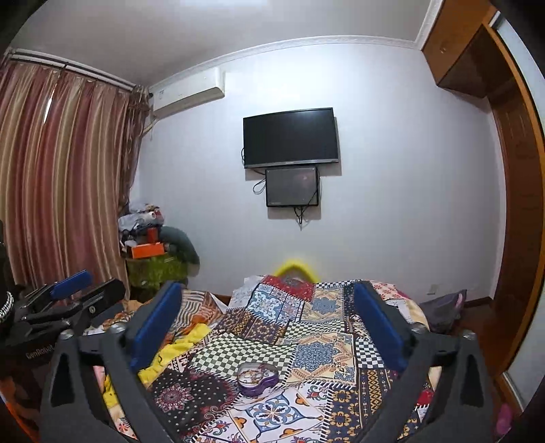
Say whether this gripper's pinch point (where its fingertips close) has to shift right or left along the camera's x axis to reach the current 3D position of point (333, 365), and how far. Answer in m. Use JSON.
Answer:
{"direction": "right", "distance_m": 0.161}

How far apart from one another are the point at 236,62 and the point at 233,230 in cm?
162.4

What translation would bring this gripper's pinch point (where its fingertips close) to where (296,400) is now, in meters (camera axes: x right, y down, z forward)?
(0.059, 0.304, 0.172)

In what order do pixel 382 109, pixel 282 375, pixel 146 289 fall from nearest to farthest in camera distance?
pixel 282 375
pixel 382 109
pixel 146 289

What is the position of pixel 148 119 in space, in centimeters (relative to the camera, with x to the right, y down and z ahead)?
(-135.9, -122.4, 193.1)

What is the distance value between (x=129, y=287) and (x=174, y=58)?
2283mm

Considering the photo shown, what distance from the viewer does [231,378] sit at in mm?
420

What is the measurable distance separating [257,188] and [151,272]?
1104 mm

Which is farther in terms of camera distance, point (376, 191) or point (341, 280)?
point (341, 280)

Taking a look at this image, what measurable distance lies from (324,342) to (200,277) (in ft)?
5.240

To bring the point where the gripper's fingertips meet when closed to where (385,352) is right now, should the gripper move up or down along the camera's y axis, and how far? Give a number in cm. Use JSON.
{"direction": "down", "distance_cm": 2.5}

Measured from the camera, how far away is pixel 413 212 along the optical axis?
4.272ft

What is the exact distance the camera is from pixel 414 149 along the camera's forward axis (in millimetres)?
1241

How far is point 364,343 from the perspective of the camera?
500 millimetres

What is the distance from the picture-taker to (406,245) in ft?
4.400

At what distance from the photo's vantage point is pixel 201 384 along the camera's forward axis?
1.239 ft

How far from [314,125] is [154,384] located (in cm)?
167.5

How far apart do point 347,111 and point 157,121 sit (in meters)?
1.943

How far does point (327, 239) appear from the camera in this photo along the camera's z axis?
5.022 feet

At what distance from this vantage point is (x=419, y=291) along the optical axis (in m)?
1.331

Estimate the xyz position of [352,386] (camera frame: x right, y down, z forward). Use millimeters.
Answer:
(189, 349, 327)

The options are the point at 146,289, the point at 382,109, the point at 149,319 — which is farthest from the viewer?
the point at 146,289

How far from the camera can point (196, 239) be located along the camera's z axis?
186.9 cm

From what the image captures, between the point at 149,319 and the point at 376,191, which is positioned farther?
the point at 376,191

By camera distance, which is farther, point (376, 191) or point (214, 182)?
point (214, 182)

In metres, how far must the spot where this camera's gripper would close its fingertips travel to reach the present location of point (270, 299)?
0.724

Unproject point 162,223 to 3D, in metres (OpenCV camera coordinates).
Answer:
(-0.914, -0.021, 1.714)
